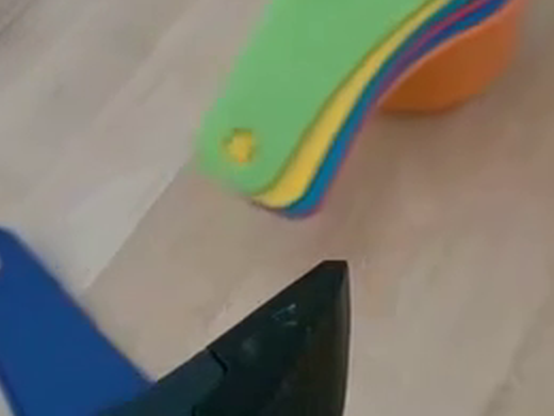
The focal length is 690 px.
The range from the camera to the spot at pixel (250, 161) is 0.20 m.
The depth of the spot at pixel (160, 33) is 0.30 m.
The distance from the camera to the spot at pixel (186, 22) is 0.30 m.
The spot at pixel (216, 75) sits 0.29 m from the camera.
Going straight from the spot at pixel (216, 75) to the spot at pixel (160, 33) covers 0.04 m.
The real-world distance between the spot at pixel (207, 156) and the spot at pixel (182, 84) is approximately 0.09 m.
